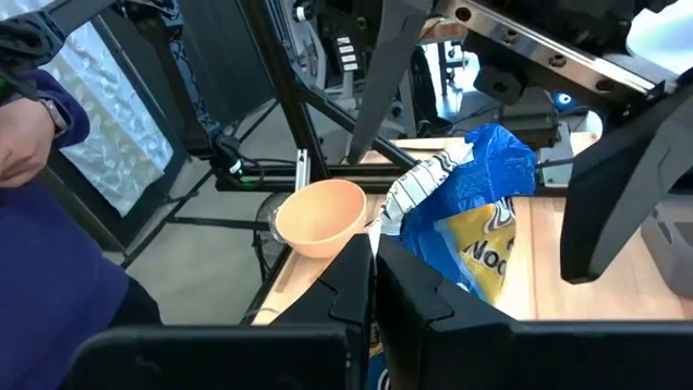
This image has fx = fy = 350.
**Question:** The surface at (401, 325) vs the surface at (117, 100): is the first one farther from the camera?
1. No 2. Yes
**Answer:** 1

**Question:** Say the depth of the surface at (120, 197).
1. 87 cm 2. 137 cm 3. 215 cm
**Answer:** 3

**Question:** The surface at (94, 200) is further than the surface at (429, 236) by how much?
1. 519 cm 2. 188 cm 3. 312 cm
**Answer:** 2

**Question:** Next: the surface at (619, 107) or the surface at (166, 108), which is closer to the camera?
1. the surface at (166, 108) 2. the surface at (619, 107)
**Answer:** 2

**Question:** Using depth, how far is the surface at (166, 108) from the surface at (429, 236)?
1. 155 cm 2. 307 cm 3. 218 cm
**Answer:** 2

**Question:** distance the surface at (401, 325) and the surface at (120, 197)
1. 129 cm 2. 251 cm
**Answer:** 2

